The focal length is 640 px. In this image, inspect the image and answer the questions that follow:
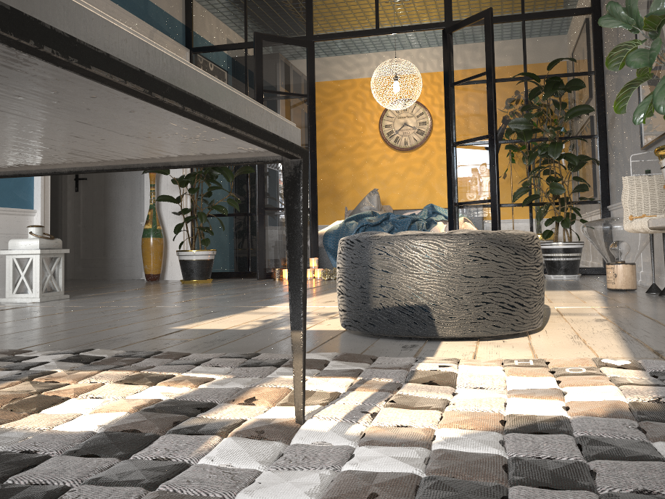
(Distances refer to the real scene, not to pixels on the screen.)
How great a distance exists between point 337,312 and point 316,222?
331 cm

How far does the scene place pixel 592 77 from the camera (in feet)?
18.3

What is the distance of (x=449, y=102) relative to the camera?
19.2ft

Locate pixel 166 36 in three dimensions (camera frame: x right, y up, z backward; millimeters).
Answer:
(-1595, 2042, -6064)

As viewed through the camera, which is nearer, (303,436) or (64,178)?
(303,436)

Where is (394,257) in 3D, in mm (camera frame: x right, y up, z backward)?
(196, -23, -2017)

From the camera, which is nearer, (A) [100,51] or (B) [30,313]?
(A) [100,51]

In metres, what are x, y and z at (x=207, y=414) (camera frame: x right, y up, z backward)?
(-0.22, -0.29, -1.14)

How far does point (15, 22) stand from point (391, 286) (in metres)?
1.68

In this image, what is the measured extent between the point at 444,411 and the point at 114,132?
2.33 feet

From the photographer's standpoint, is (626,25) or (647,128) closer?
(626,25)

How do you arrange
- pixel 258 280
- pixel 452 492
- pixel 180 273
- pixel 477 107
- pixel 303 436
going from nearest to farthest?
pixel 452 492 < pixel 303 436 < pixel 477 107 < pixel 258 280 < pixel 180 273

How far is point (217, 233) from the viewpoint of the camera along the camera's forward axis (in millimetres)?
6493

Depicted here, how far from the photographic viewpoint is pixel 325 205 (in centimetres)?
896

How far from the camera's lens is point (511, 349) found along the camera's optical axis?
1851 millimetres

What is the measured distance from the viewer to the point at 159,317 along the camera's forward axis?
2944mm

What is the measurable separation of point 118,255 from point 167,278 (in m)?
0.90

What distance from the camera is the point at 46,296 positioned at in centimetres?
405

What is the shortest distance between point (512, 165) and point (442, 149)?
284 centimetres

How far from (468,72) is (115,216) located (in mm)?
4031

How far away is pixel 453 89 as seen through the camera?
5.82 metres

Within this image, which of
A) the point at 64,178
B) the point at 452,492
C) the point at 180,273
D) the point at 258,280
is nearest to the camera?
the point at 452,492

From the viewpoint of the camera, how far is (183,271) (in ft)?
18.9
